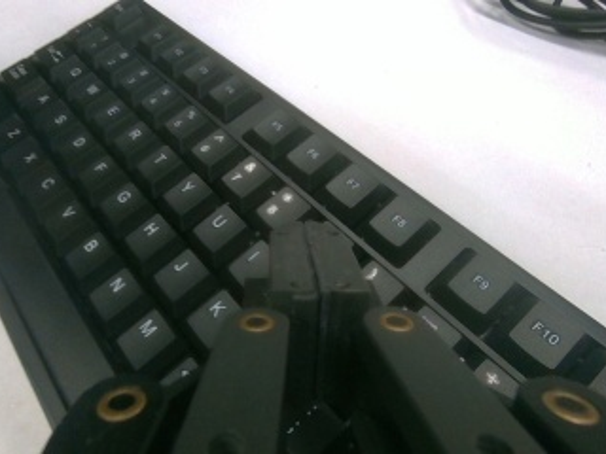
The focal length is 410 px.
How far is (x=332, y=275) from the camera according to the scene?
0.261 ft

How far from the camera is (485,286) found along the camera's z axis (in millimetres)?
116

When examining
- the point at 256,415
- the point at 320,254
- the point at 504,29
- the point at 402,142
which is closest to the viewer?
the point at 256,415

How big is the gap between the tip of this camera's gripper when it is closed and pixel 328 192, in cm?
3.0

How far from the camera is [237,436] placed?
0.151 feet

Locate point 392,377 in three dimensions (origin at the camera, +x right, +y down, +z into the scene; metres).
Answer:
(0.012, 0.021, 0.059)

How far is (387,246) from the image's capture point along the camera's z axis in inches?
4.94

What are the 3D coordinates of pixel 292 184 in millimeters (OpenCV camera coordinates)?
(-4, -15, 141)

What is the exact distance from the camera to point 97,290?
0.12 meters

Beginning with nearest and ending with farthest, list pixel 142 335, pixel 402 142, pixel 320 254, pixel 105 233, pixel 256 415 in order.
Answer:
pixel 256 415 < pixel 320 254 < pixel 142 335 < pixel 105 233 < pixel 402 142

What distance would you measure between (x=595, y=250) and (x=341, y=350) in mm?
114

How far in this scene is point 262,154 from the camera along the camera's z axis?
150 mm

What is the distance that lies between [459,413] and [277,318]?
30 mm

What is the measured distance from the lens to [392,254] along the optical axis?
0.410 ft

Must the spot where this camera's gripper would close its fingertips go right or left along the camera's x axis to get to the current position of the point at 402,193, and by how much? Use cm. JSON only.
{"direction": "right", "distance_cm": 3.3}

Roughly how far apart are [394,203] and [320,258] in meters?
0.05

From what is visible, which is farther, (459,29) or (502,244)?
(459,29)

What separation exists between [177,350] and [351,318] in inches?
2.39

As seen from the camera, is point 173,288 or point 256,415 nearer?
point 256,415

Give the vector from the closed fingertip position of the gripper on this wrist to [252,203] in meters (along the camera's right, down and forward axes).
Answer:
(-0.016, -0.015, 0.026)

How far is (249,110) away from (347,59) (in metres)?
0.07

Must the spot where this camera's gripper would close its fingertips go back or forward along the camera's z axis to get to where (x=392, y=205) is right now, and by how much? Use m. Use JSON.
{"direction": "forward", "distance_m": 0.018}

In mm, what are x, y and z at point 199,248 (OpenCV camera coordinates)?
(-34, 7, 132)

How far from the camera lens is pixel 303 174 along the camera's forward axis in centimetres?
14.0

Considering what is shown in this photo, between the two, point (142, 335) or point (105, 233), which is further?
point (105, 233)

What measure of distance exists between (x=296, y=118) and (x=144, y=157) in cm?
5.9

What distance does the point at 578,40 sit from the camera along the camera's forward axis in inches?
7.79
